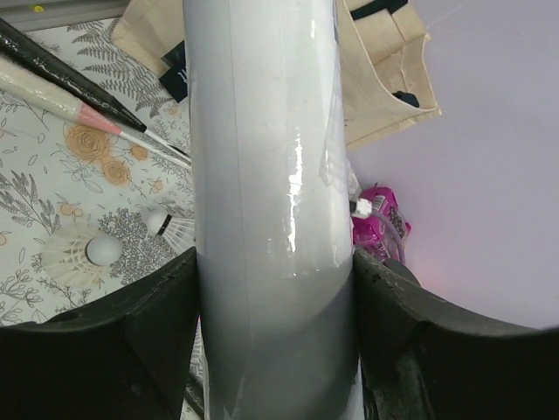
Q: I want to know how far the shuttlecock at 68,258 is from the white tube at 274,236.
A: About 0.306 m.
